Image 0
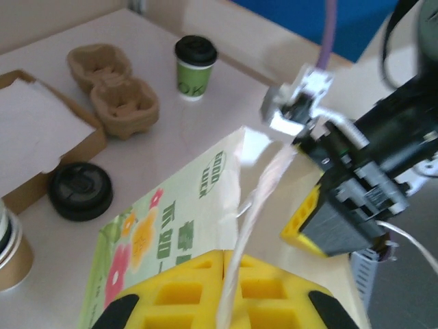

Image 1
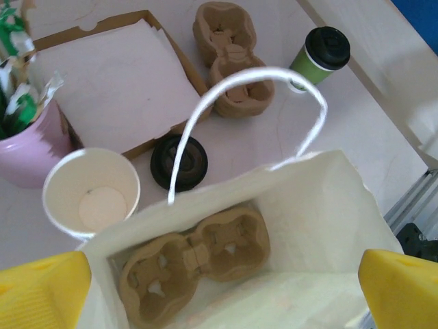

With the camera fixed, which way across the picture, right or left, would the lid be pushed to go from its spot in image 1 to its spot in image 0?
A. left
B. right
A
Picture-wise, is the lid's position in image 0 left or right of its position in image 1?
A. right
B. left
B
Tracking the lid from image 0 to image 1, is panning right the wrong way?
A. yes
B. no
B
